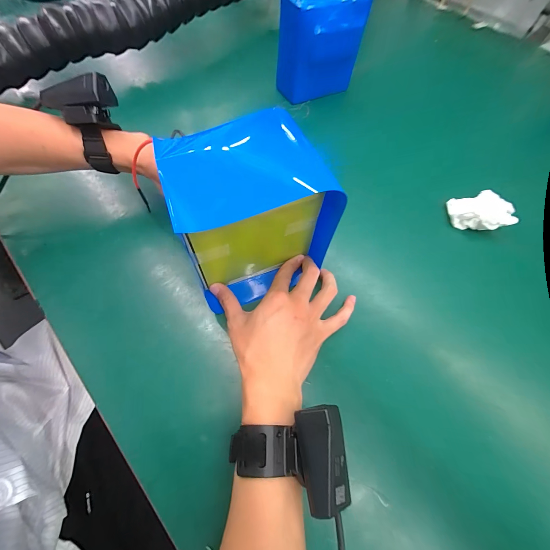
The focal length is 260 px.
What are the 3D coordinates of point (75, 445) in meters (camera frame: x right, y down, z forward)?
(-0.261, 0.222, 0.342)

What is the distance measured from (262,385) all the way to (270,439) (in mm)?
43

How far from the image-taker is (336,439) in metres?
0.201

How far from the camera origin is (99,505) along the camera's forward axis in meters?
0.331

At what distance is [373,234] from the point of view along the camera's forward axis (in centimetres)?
86.1

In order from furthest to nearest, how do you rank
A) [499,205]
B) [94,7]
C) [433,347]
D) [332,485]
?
[433,347] > [94,7] > [499,205] > [332,485]

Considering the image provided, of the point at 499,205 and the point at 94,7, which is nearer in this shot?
the point at 499,205

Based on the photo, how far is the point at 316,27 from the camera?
40.5 cm

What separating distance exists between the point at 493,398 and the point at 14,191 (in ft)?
3.929

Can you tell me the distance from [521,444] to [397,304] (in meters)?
0.412

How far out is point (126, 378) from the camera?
0.925ft

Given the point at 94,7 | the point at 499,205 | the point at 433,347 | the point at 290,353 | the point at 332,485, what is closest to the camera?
the point at 332,485

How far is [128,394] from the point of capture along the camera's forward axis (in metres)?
0.275

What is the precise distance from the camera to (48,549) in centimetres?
27.4

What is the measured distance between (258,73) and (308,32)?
0.264m

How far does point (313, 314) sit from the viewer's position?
11.71 inches

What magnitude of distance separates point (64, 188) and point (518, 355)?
1143 millimetres

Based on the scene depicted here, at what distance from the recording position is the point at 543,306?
634 millimetres

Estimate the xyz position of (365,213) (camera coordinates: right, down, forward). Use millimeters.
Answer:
(296, -201, 858)

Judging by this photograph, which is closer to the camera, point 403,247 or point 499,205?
point 499,205

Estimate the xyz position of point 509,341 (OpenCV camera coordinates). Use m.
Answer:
(0.603, 0.171, 0.675)

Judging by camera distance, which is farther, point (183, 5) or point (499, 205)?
point (183, 5)

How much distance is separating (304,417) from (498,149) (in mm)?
840
